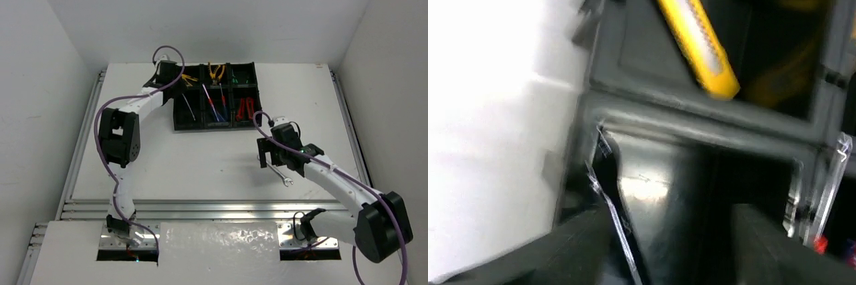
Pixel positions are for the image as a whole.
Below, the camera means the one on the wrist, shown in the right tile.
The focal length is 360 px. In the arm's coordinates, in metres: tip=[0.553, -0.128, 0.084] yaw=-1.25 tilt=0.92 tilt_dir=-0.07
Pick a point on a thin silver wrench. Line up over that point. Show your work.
Thin silver wrench: pixel (631, 266)
Where the gripper would land: (620, 192)
Offset right in the image ≈ 0.007 m
Offset up in the image ≈ -0.048 m
Image right, in the arm's axes = (cos(yaw), sin(yaw)) = (cos(-1.25), sin(-1.25)) = (0.315, -0.949)
Image up, in the arm's axes = (-sin(yaw), cos(yaw)) = (0.949, 0.315)
Move = offset right × image right + offset up × image up = 0.007 × (0.315, -0.949) + (-0.048) × (0.949, 0.315) = (-0.043, -0.022) m
Target = tip + move = (0.553, -0.128) + (-0.043, -0.022) = (0.510, -0.150) m
Distance to move = √((-0.043)² + (-0.022)²) = 0.048 m
Already lined up (within 0.02 m)? 0.048 ≥ 0.02, so no
